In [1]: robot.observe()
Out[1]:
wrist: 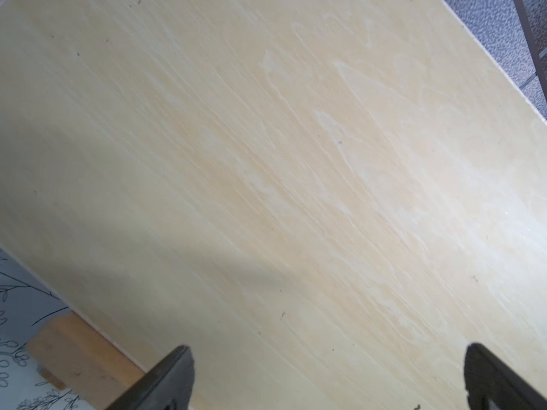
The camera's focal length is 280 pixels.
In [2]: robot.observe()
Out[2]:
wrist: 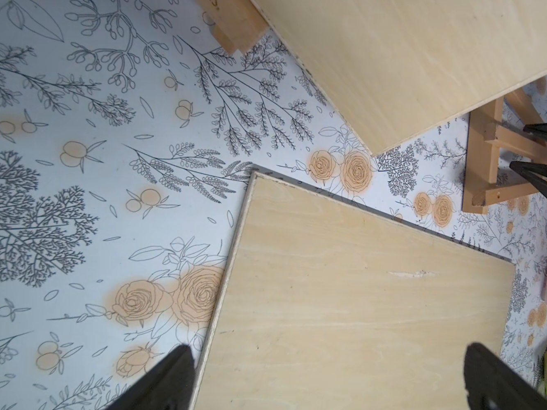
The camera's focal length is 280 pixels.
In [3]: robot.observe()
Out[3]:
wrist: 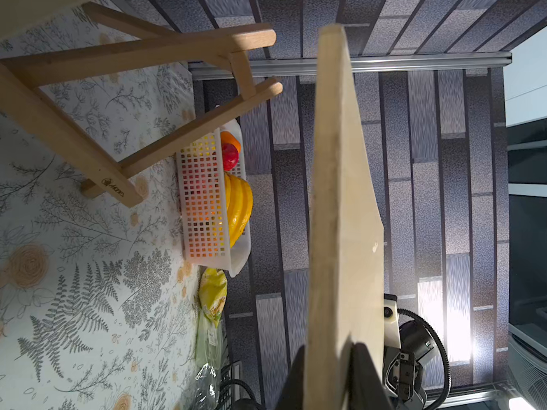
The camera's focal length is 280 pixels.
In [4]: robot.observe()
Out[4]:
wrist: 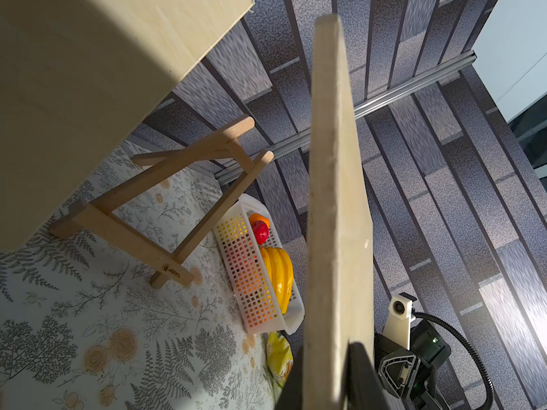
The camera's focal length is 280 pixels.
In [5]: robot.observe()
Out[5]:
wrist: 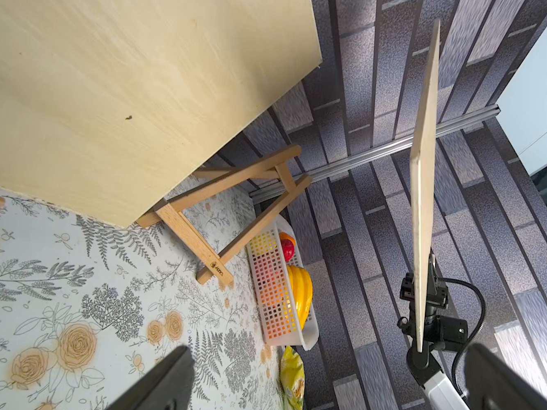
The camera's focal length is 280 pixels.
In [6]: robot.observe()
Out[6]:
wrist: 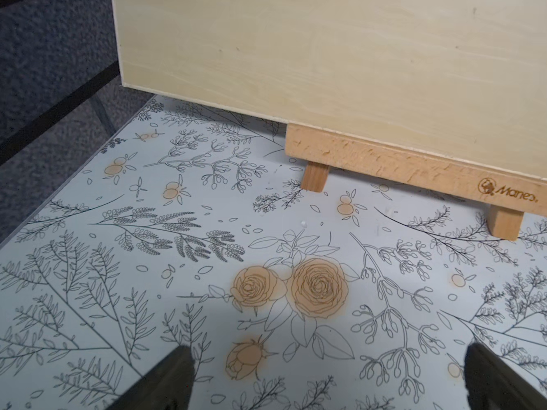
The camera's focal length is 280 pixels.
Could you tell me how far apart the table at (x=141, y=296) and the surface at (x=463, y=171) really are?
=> 8.3 inches
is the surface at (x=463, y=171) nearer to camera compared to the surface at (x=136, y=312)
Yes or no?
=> yes
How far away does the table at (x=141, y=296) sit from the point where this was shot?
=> 7.4 inches
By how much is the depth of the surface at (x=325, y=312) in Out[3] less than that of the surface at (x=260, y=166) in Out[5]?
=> 16.4 inches
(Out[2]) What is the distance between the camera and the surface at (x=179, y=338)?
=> 8.9 inches
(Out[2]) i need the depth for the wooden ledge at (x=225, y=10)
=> 6.6 inches
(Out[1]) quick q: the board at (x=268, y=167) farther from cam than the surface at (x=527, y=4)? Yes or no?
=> no
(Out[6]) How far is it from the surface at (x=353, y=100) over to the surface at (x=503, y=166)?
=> 4.2 inches
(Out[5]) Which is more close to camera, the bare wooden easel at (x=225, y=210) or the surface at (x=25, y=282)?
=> the surface at (x=25, y=282)
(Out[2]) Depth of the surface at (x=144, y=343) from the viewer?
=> 8.6 inches
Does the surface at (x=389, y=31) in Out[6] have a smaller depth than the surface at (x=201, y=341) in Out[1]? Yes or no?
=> yes
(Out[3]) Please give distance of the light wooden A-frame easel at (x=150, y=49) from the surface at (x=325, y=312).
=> 11.5 inches
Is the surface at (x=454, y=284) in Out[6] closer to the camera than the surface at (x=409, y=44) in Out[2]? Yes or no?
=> no
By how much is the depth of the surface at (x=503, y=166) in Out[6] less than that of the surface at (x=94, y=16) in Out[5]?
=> 1.6 inches
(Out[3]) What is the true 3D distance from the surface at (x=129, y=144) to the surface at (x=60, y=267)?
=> 8.2 inches
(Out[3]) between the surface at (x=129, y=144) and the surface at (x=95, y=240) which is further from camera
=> the surface at (x=129, y=144)
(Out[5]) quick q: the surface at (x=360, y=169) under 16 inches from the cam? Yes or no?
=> no
